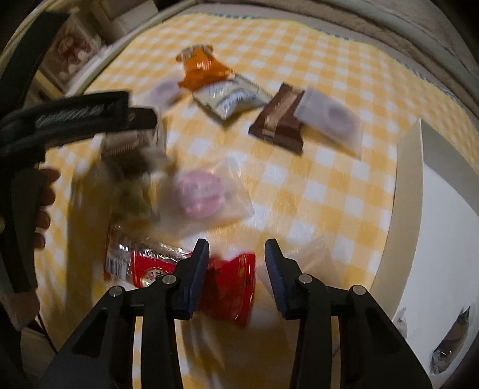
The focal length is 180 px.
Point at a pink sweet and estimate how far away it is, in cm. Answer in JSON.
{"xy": [200, 189], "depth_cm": 15.8}
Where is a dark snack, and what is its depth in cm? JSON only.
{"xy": [277, 126], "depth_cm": 16.1}
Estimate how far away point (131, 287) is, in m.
0.135
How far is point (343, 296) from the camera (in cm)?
6.2
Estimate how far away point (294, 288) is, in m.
0.070
